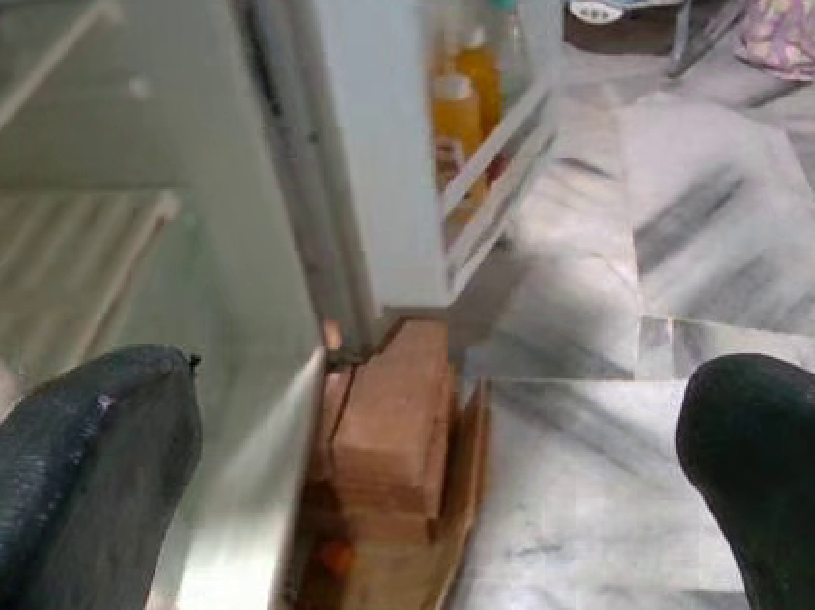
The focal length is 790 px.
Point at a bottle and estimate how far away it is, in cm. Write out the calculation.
Pixel: (474, 62)
Edge pixels: (466, 40), (498, 120)
Span in pixels = √((498 − 466)² + (120 − 40)²) = 86 px
Actual span ≈ 9.8 cm
Depth = focal length × actual span / span in pixels = 790 × 9.8 / 86 = 90.0 cm
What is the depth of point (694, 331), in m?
1.173
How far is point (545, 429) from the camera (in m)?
1.074
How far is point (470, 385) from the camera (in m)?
1.141
